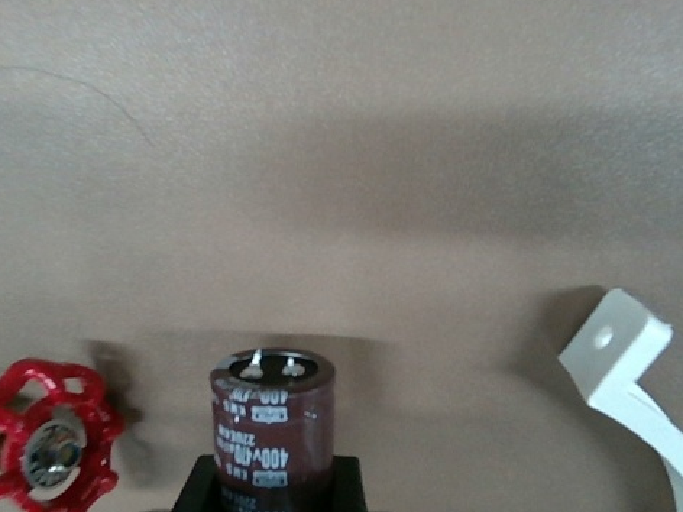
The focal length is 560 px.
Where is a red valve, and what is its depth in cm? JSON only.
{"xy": [54, 443], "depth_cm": 14.7}
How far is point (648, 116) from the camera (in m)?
0.14
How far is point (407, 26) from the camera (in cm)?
13.8
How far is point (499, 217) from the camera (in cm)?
14.8
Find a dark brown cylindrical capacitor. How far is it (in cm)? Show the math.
Position in the image: (272, 392)
Opposite edges: (216, 456), (332, 456)
Apparent span = 332 - 216 = 116 px
Actual span ~ 2.7 cm
Depth = focal length * actual span / apparent span = 560 * 2.7 / 116 = 13.0 cm
